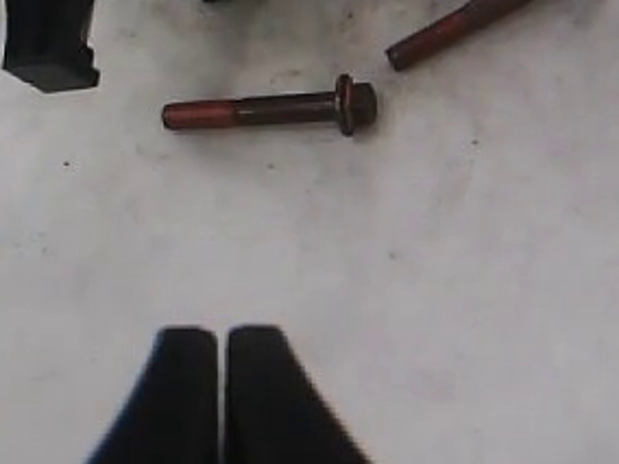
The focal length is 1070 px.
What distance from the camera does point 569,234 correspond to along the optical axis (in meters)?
0.335

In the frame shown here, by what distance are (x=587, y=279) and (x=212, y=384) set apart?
0.807ft

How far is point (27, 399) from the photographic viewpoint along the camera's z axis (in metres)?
0.361

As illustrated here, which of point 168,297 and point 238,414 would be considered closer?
point 238,414

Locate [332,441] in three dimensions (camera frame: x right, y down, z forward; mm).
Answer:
(2, 17, 93)

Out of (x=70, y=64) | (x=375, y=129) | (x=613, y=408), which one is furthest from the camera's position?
(x=375, y=129)

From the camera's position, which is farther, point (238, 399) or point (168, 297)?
point (168, 297)

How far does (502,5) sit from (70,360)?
0.185 meters

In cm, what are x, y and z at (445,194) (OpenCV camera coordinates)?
(4.3, -1.2, 34.6)

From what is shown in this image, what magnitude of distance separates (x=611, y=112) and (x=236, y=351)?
0.257 meters

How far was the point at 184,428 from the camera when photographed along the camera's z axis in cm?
9.4

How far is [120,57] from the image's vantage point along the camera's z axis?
385 millimetres

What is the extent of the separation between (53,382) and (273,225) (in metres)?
0.091

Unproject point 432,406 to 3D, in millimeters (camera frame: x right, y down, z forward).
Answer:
(36, 51, 332)

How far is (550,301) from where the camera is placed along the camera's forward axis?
13.06 inches

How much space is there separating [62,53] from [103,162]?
0.107m

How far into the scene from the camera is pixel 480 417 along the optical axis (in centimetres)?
32.9

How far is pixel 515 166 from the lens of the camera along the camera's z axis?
34.3 cm

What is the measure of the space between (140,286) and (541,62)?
152 mm

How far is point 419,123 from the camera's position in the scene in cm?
35.4

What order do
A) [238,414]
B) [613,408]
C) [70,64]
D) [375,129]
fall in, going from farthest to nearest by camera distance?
[375,129] → [613,408] → [70,64] → [238,414]

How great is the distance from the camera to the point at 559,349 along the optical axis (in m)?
0.328
